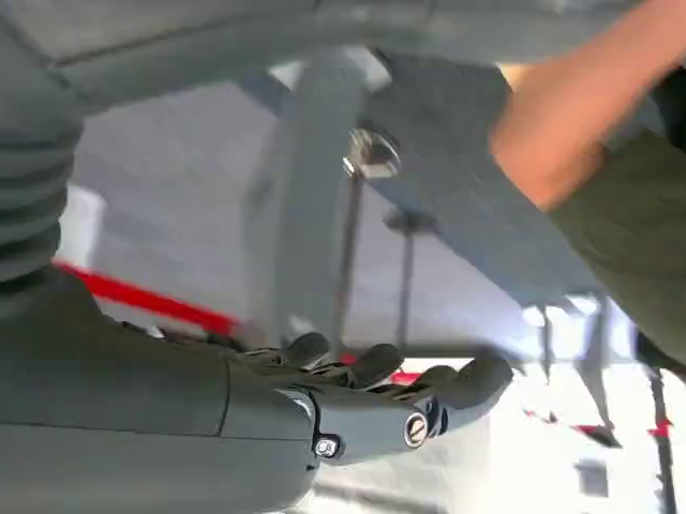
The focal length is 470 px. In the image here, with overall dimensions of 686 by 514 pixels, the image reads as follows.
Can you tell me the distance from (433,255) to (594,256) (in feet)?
7.528

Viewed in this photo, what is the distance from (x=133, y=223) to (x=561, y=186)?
9.397ft

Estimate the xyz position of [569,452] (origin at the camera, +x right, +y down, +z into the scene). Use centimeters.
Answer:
(212.0, 183.0, 419.5)

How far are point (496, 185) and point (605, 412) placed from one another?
65.30 inches

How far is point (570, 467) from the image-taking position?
4.145m

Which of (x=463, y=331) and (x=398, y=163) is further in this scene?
(x=463, y=331)

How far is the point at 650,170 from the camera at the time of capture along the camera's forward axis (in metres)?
0.456

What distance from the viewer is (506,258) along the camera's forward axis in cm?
268.0

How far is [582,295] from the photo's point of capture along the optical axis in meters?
3.070

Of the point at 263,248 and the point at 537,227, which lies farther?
the point at 537,227

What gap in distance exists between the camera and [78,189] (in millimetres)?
2569

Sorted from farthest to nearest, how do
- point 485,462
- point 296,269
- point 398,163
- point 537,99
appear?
point 485,462
point 398,163
point 296,269
point 537,99

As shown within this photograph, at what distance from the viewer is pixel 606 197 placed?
470mm

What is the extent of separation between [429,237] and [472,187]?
0.565 m

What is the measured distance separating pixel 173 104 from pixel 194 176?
527 millimetres

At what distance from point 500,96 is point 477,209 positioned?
2.516ft

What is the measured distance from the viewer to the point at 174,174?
89.33 inches

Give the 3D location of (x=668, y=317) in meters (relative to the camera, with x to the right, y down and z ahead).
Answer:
(0.344, 0.064, 0.470)

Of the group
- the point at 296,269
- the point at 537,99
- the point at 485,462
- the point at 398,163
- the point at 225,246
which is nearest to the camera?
the point at 537,99

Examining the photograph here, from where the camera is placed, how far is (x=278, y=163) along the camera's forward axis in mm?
1242

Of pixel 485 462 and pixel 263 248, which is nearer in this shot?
pixel 263 248

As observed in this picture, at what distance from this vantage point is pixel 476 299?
3414 mm

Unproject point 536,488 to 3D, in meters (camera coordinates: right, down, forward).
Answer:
(1.833, 2.198, 4.259)
